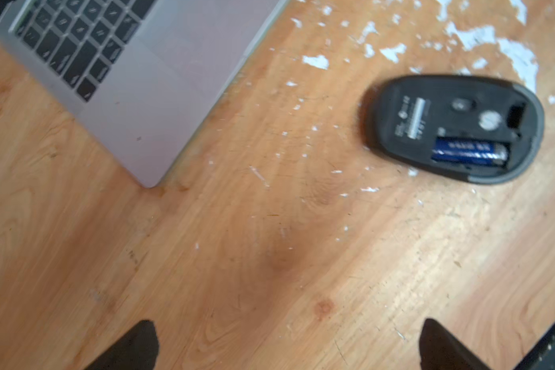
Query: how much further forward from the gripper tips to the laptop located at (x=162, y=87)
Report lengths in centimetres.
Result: 16.8 centimeters
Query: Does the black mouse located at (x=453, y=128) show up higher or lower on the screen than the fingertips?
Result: higher
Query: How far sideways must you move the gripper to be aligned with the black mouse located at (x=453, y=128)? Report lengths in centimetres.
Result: right by 10.2 centimeters
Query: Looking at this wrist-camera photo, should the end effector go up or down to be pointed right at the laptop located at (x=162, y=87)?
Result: up
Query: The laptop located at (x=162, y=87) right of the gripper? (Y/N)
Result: N
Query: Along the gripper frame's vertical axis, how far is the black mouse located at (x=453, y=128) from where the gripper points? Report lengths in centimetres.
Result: up by 4.2 centimeters
